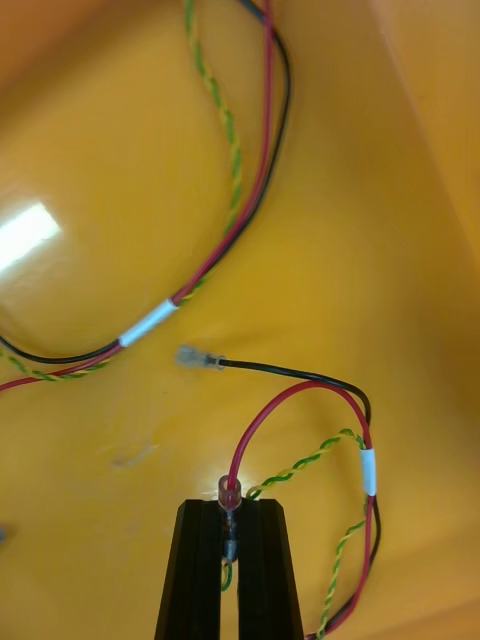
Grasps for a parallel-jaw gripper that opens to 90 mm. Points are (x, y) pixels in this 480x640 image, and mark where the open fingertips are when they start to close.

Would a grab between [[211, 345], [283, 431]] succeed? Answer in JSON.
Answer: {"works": false, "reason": "slips"}

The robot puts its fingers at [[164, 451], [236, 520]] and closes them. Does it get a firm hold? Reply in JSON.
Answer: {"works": false, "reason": "misses"}

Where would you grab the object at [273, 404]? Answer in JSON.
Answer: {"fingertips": [[206, 463], [324, 361]]}

